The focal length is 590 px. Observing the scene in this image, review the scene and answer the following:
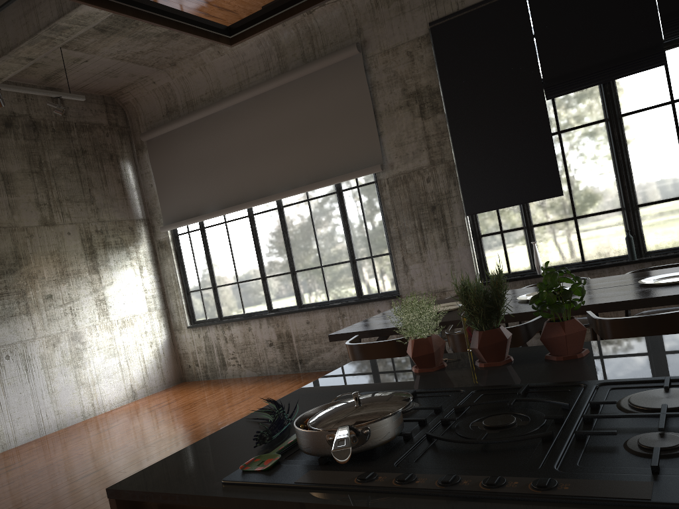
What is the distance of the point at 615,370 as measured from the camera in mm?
1617

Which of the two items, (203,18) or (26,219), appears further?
(26,219)

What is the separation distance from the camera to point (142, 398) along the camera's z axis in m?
9.90

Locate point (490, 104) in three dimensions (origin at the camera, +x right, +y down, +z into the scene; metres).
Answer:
(1.87, -2.10, 7.29)

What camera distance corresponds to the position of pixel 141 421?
8.15 meters

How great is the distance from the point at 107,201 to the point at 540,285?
9.40 metres

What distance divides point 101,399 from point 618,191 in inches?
315

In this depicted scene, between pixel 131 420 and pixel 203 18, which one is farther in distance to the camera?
pixel 131 420

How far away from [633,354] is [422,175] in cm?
631

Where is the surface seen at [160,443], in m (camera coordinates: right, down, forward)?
(-2.06, 1.95, 6.77)

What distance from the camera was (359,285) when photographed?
868 cm

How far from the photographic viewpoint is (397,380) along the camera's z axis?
6.58 ft

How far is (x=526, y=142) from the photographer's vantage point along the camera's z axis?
7.12 metres

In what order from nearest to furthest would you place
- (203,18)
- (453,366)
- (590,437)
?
(590,437) → (203,18) → (453,366)

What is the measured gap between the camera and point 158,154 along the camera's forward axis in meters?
10.3

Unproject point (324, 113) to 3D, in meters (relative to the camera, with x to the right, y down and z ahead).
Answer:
(-0.21, -2.30, 8.46)

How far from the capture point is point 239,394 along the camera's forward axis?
28.3 feet

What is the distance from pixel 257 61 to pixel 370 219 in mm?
3041

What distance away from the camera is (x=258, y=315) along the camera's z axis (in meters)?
9.65

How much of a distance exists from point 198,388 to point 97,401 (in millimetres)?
1564

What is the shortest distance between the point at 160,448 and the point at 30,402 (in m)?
3.02

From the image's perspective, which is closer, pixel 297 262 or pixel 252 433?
pixel 252 433

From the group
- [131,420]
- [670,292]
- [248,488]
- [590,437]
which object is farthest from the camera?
[131,420]
